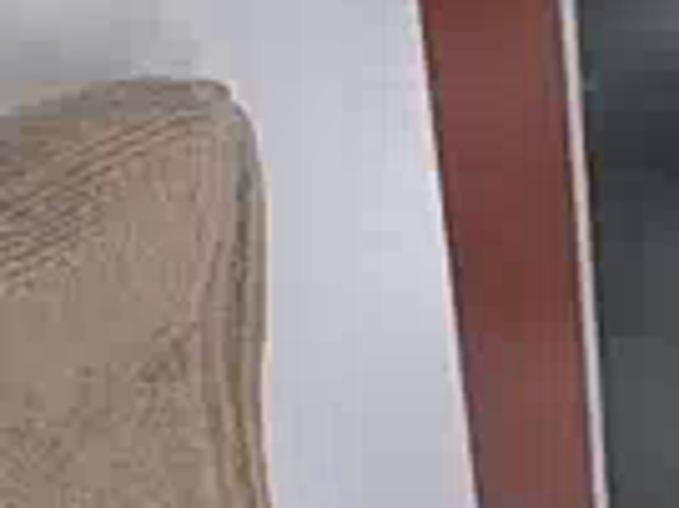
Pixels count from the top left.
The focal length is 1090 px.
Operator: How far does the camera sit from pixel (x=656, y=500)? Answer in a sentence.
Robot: In camera coordinates, pixel (x=656, y=500) has a depth of 148.9 inches.
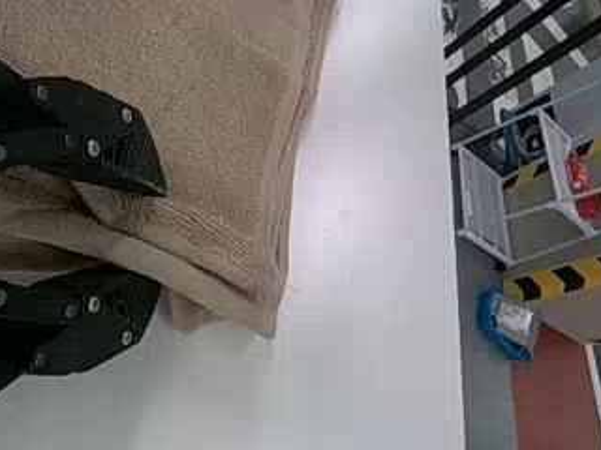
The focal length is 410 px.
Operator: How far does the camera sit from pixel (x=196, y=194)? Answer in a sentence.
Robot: In camera coordinates, pixel (x=196, y=194) has a depth of 8.7 inches.
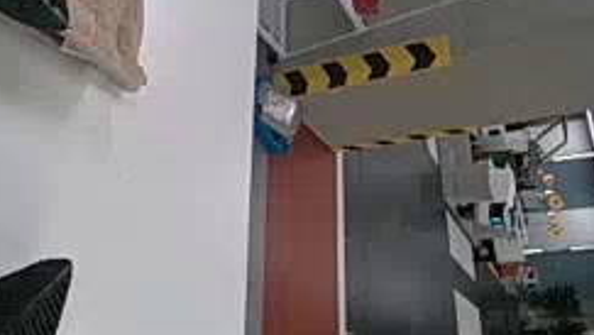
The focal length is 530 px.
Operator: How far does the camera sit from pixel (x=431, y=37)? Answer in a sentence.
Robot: In camera coordinates, pixel (x=431, y=37) has a depth of 85.3 inches.
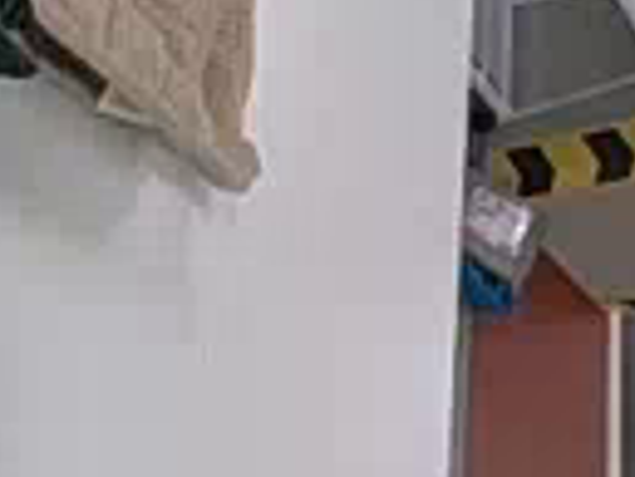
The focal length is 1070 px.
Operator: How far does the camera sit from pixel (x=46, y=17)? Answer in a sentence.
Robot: In camera coordinates, pixel (x=46, y=17) has a depth of 10.3 inches.
